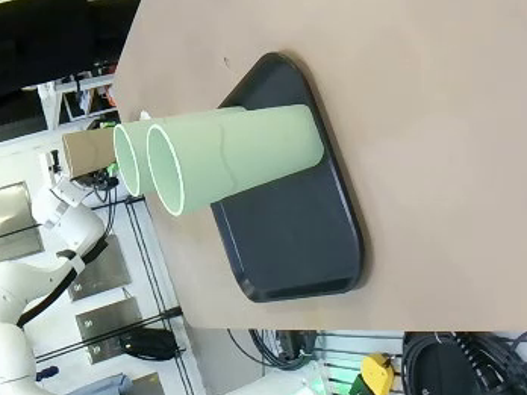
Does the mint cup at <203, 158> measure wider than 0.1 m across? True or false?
False
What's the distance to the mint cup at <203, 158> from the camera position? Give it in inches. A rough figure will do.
18 in
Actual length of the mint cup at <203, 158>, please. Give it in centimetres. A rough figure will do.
17 cm
